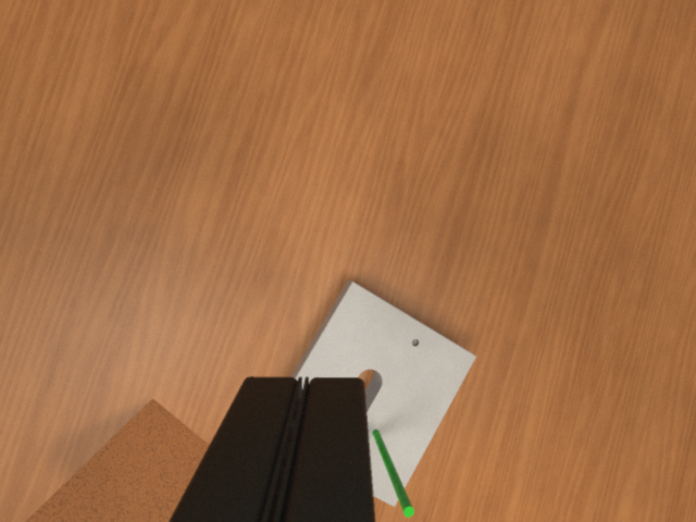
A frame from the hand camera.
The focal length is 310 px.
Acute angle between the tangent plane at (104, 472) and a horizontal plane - 53°
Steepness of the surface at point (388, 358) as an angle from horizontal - 0°
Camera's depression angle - 82°
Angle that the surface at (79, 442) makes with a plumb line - 90°
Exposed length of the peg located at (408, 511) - 6cm
